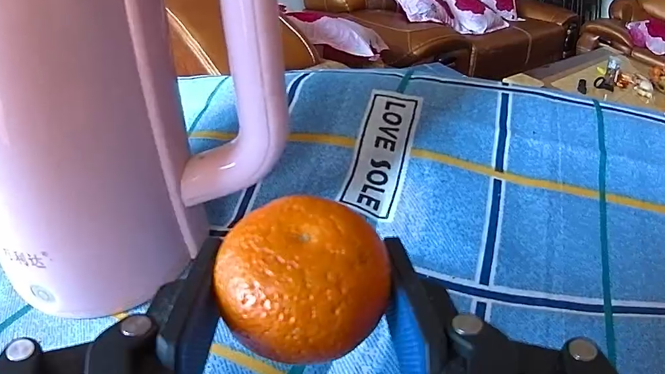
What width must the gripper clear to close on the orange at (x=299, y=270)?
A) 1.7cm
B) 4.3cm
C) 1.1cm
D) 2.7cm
B

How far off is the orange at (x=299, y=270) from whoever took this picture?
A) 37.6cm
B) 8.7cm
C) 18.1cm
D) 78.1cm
B

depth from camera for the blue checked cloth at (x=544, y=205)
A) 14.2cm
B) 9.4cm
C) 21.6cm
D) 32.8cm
C

